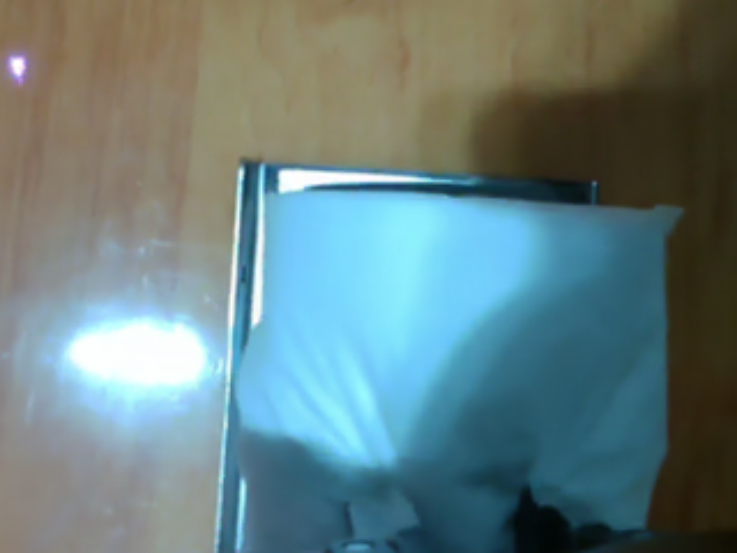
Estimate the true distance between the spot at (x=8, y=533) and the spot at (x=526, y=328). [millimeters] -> Roughly 184 mm
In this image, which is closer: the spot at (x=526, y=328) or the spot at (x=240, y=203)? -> The spot at (x=526, y=328)
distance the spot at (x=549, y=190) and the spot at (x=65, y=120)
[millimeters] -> Roughly 142 mm
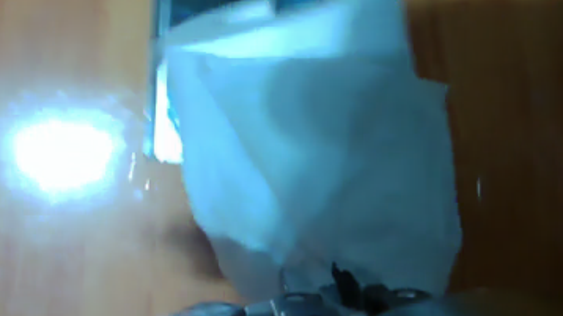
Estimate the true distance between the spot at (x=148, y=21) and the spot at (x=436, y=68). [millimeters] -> Roughly 141 mm
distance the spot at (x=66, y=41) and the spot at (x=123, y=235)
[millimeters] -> Roughly 95 mm
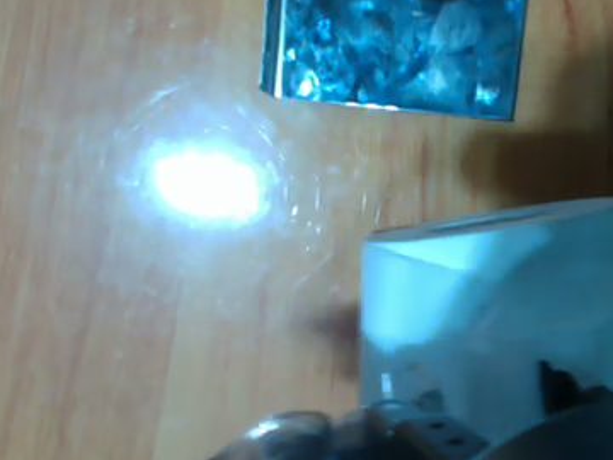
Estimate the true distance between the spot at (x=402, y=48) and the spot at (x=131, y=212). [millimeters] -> Roughly 125 mm
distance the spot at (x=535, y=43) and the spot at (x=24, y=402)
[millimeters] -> Roughly 250 mm
